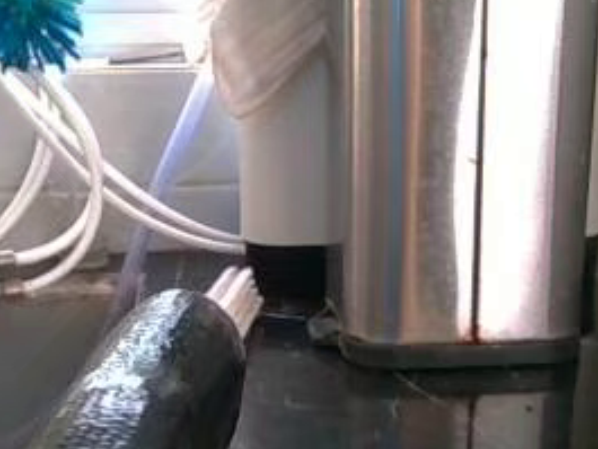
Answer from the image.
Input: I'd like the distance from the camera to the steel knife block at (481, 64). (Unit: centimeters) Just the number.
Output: 35.7
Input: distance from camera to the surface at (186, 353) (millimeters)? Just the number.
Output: 82
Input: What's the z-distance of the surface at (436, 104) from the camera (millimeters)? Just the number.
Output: 360
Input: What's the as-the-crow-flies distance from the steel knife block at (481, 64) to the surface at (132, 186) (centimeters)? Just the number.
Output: 23.7
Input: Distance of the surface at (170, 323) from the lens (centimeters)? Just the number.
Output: 8.6
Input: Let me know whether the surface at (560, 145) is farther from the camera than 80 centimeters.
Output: No
